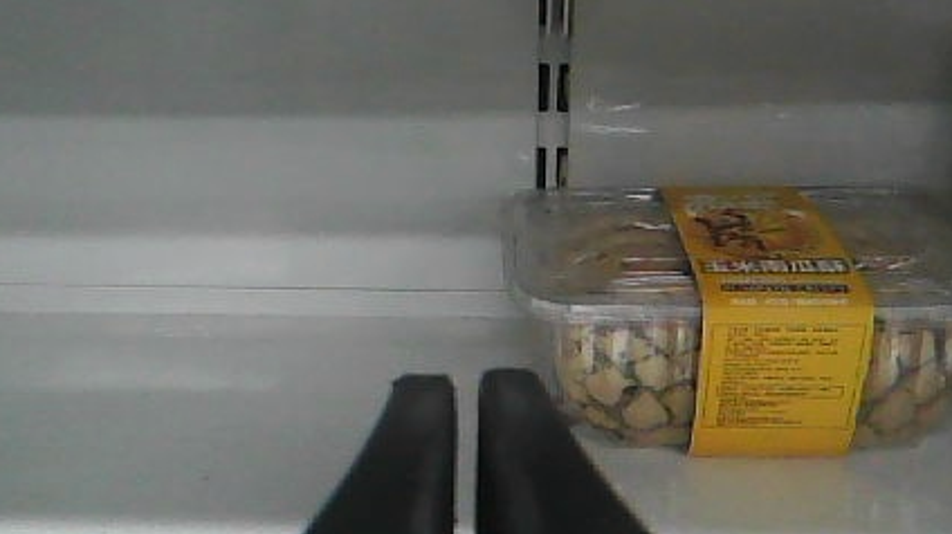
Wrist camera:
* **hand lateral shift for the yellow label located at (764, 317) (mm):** right by 135
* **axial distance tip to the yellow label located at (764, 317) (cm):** 32.5
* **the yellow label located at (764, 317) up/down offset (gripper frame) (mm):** down by 160
